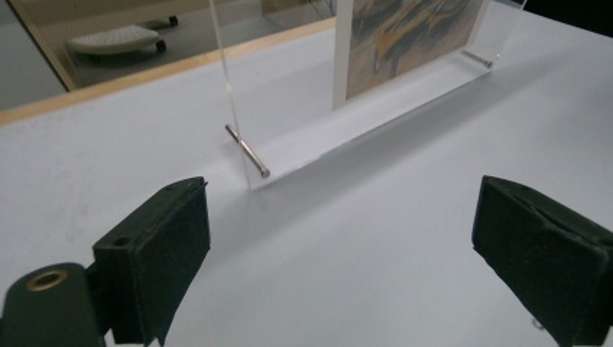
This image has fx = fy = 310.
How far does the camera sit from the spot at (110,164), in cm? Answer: 27.6 cm
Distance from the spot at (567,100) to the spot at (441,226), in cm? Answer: 24.7 cm
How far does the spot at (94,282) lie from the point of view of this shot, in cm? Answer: 6.3 cm
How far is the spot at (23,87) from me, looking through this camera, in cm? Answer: 107.5 cm
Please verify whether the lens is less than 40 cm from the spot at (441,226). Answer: yes
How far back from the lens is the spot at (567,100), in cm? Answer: 34.1 cm
